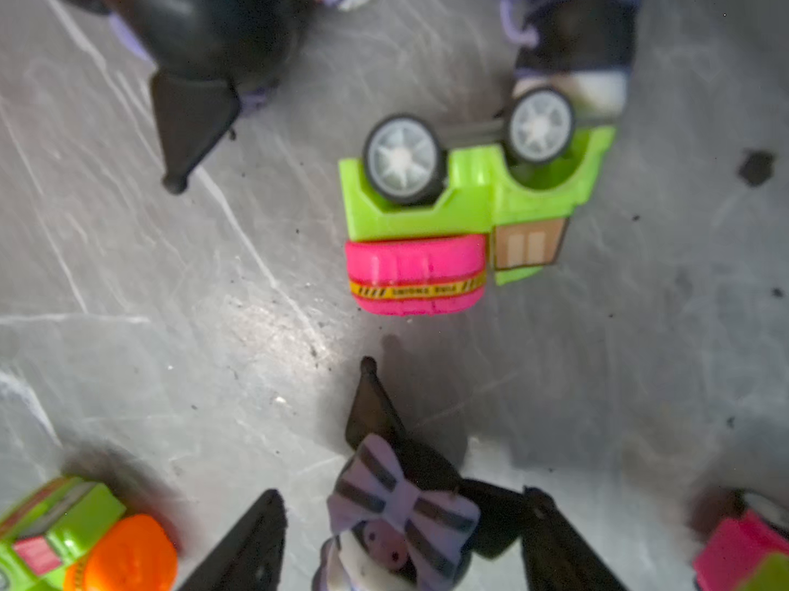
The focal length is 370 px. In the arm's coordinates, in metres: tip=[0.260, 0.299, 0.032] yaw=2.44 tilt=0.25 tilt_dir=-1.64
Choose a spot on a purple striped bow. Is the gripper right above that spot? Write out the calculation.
Purple striped bow: at (399, 524)
Going straight down, the gripper lands at: (396, 507)
Offset right in the picture ≈ 0.003 m
Offset up in the picture ≈ 0.005 m (measured parallel to the ground, though from here the point appears below the landing spot)
Picture right, in the arm's axes = (cos(yaw), sin(yaw)) = (cos(2.44), sin(2.44)) = (-0.764, 0.645)
Picture up, in the arm's axes = (-sin(yaw), cos(yaw)) = (-0.645, -0.764)
Move = offset right * picture right + offset up * picture up = 0.003 * (-0.764, 0.645) + 0.005 * (-0.645, -0.764) = (-0.006, -0.002) m
New position = tip + move = (0.260, 0.299) + (-0.006, -0.002) = (0.254, 0.297) m
Distance to move = sqrt((-0.006)^2 + (-0.002)^2) = 0.006 m
Lined up (within 0.02 m)? 0.006 < 0.02, so yes
